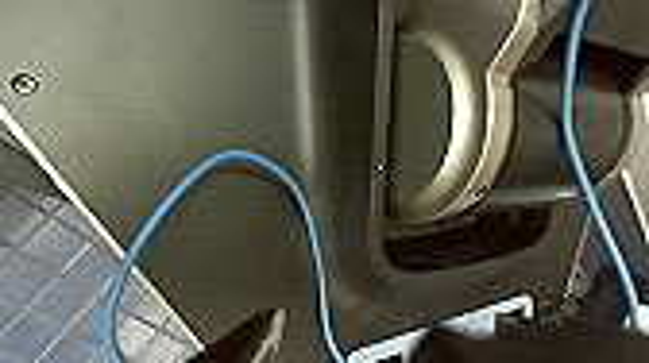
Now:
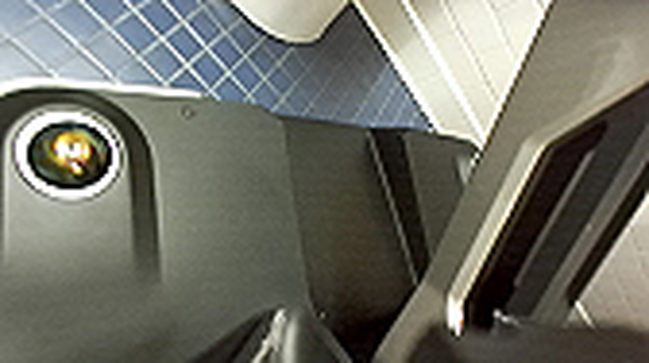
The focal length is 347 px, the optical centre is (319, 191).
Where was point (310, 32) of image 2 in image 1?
out of view
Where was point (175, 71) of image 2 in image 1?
out of view
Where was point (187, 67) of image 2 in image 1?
out of view
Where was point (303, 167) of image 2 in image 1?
out of view
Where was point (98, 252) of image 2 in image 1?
out of view
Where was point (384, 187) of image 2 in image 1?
out of view
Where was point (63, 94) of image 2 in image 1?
out of view
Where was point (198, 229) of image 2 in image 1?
out of view
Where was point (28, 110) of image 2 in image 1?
out of view
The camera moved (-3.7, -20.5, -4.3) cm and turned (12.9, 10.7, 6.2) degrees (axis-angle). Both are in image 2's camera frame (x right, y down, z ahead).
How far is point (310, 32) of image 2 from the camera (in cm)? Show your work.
In image 1: out of view, so can't triangulate
Depth by eye ≈ 72.9 cm
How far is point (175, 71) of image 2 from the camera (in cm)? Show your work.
In image 1: out of view, so can't triangulate
Depth by eye ≈ 57.1 cm
